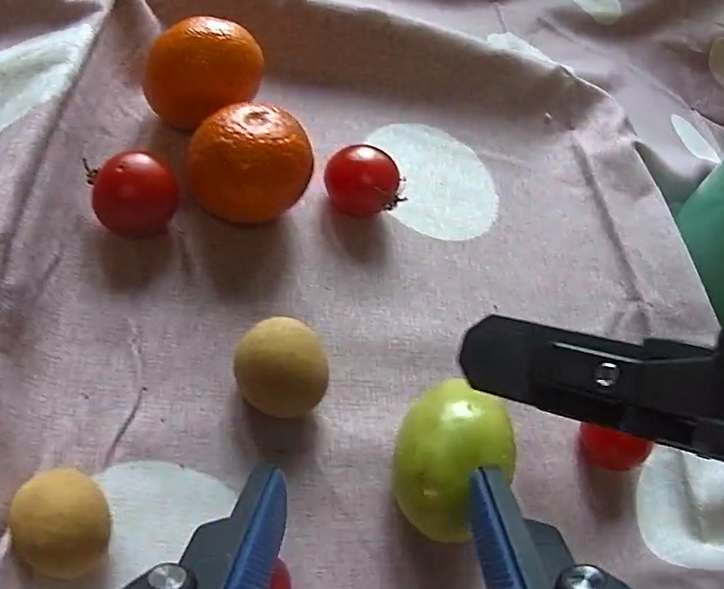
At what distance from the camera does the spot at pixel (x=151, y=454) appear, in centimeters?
Somewhere near 13.1 centimeters.

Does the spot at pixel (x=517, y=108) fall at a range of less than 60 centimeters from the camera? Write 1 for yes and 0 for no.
1

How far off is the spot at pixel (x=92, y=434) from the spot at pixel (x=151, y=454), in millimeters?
Close to 18 millimeters.

